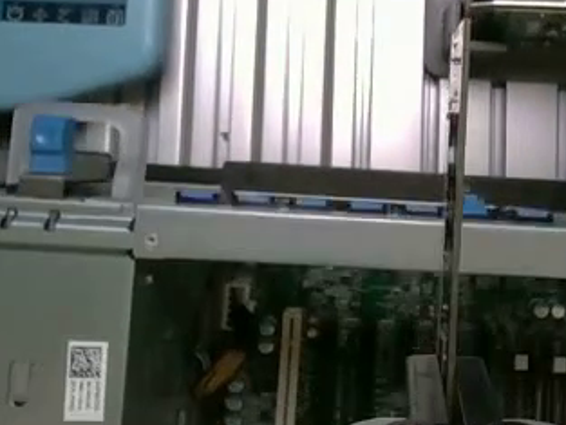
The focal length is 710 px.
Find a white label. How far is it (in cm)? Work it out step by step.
Pixel: (87, 357)
Edges: (83, 419), (87, 341)
Span in pixels = sqrt((87 - 83)^2 + (419 - 341)^2) = 78 px
Actual span: about 2.5 cm
Distance = focal length * actual span / span in pixels = 710 * 2.5 / 78 = 22.8 cm
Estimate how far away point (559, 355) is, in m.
0.384
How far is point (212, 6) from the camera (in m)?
0.412
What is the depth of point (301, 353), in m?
0.370
